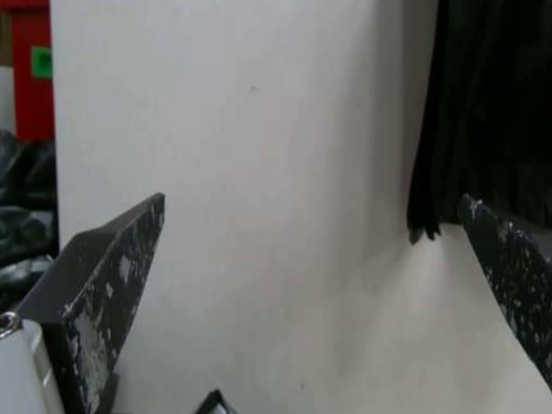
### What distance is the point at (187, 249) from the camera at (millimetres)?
511 millimetres from the camera.

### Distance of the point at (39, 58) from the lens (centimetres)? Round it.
That's 63 centimetres.

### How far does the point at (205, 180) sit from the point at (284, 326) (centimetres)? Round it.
It's about 19 centimetres.

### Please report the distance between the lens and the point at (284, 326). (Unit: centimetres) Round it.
52 centimetres.

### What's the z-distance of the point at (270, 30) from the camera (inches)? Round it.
Looks like 18 inches.

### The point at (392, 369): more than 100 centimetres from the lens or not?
no

